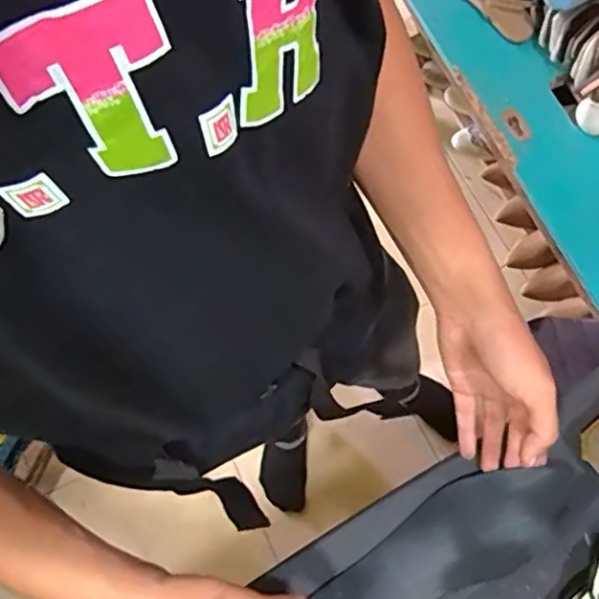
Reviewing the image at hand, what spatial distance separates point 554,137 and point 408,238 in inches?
23.79

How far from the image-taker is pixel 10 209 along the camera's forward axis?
0.226m

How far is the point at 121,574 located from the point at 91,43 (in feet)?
1.044

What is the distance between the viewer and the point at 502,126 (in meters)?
0.913

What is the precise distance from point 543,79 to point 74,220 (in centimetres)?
88.5

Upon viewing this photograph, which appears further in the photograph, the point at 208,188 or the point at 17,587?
the point at 17,587

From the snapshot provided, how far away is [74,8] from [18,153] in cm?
5.1

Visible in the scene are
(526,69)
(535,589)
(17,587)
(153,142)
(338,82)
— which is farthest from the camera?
(526,69)

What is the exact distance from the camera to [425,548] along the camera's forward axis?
19.25 inches

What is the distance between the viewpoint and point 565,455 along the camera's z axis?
0.504 metres

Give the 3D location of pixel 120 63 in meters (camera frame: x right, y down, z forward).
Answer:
(-0.052, -0.070, 0.197)

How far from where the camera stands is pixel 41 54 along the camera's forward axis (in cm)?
18.8

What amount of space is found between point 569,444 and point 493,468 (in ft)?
0.253

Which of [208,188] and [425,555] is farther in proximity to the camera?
[425,555]

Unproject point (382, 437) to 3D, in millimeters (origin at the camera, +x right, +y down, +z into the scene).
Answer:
(188, 307, 1364)

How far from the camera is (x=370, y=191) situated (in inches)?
17.03

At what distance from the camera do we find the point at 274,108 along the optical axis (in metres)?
0.247

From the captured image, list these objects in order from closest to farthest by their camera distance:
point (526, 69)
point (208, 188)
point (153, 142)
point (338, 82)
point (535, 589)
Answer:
point (153, 142)
point (208, 188)
point (338, 82)
point (535, 589)
point (526, 69)

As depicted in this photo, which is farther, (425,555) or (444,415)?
(444,415)

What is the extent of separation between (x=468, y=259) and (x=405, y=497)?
227 mm

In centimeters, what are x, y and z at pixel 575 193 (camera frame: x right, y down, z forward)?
(40.3, -15.4, 86.3)

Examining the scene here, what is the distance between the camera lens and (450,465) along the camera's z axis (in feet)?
1.689

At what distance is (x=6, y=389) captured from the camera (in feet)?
0.998
